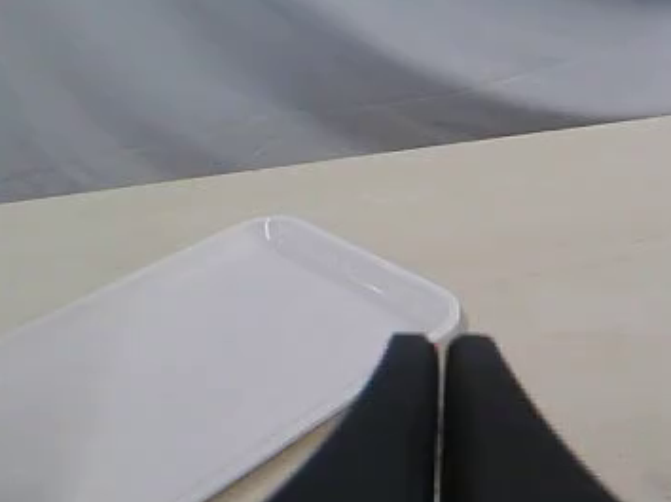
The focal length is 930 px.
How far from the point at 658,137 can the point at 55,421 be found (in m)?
0.43

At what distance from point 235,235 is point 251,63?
0.63 metres

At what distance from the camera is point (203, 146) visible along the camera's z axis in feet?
4.13

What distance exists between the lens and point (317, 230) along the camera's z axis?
1.948ft

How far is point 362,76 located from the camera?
1.19m

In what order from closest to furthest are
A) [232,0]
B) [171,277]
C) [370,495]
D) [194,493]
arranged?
1. [370,495]
2. [194,493]
3. [171,277]
4. [232,0]

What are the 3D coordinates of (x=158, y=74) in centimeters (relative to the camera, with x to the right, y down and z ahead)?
(-22.8, -22.8, 121.5)

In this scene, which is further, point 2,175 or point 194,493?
point 2,175

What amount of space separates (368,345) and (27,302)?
232 mm

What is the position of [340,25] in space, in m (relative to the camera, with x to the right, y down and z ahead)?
(0.005, -0.284, 1.163)

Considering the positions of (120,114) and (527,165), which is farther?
(120,114)

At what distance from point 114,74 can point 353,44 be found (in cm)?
31.0

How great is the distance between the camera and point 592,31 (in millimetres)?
1140

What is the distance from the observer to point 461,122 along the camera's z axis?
1205mm

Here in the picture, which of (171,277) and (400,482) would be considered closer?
(400,482)

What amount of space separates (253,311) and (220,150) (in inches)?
29.36

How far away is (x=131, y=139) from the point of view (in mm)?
1265

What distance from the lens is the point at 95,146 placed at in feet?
4.18

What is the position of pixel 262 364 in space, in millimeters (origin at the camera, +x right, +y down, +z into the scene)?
(-37, 58, 497)

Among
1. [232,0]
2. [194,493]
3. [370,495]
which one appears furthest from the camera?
[232,0]

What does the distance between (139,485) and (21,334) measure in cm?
16.8

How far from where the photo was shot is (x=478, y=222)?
586 mm

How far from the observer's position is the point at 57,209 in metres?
0.71
